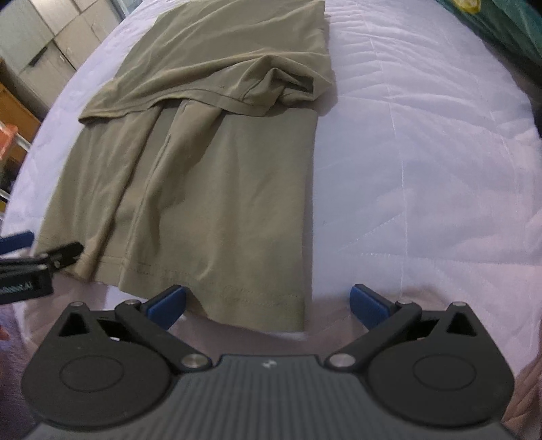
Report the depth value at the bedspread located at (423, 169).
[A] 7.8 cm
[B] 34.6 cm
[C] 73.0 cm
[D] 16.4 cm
D
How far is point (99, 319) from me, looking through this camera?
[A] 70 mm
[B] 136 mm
A
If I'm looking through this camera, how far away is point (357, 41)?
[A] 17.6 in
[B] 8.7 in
B
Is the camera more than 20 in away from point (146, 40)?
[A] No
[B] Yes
A
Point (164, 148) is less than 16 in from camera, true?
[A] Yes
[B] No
A
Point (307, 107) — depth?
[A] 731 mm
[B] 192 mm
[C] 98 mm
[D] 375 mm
B
